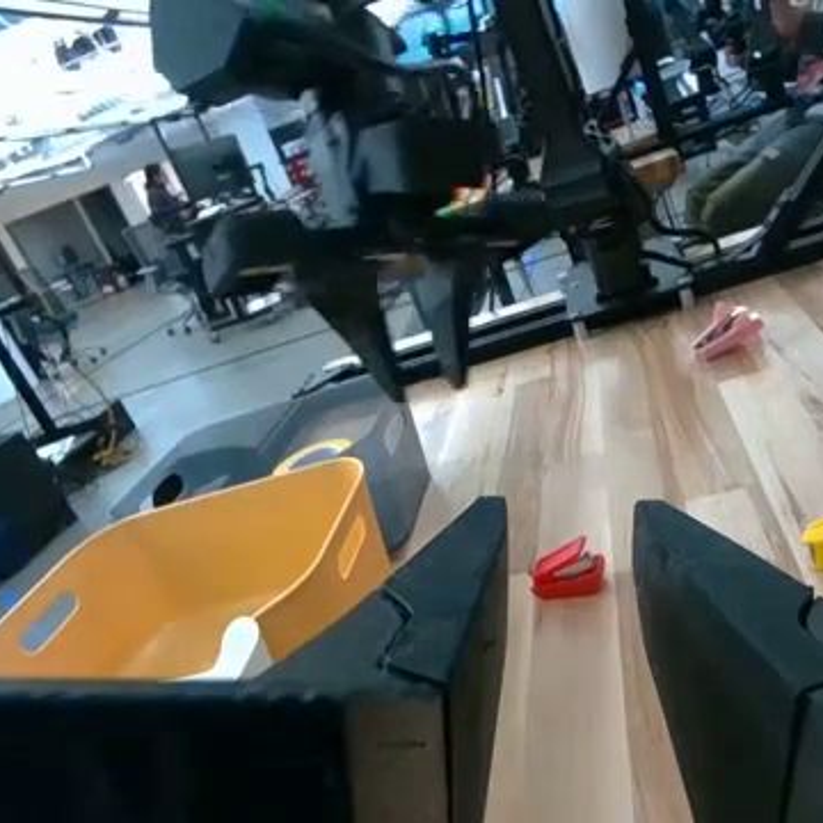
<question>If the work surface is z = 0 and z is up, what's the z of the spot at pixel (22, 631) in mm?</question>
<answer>67</answer>
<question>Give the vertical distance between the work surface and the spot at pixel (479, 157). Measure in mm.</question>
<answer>216</answer>
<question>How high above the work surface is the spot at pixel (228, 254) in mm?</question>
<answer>216</answer>
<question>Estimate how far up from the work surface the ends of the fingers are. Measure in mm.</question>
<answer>179</answer>
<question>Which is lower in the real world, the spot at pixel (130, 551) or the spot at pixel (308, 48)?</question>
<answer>spot at pixel (130, 551)</answer>
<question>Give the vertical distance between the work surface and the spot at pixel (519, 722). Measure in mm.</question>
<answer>0</answer>
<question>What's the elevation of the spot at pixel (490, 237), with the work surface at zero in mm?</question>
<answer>170</answer>
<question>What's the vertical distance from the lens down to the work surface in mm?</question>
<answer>242</answer>
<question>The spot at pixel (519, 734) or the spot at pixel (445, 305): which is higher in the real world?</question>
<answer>spot at pixel (445, 305)</answer>
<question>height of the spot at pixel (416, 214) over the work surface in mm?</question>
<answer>198</answer>
